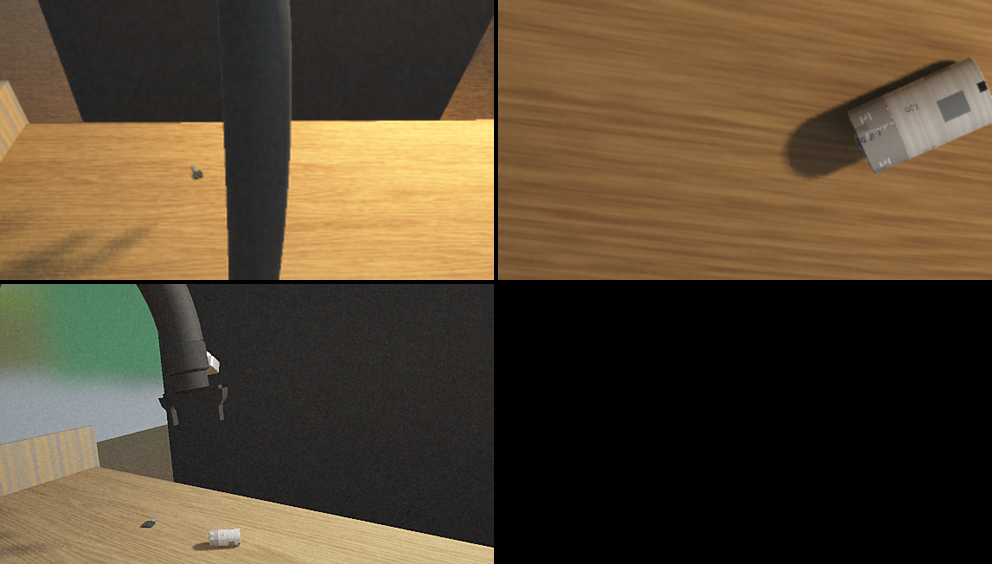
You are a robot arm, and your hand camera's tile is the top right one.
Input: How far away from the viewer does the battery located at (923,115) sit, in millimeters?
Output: approximately 284 mm
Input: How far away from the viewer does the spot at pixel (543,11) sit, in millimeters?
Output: approximately 287 mm
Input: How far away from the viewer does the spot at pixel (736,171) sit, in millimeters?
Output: approximately 318 mm
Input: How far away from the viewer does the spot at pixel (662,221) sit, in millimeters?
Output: approximately 327 mm
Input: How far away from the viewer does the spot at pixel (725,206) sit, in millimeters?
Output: approximately 325 mm
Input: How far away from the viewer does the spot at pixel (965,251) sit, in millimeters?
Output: approximately 341 mm
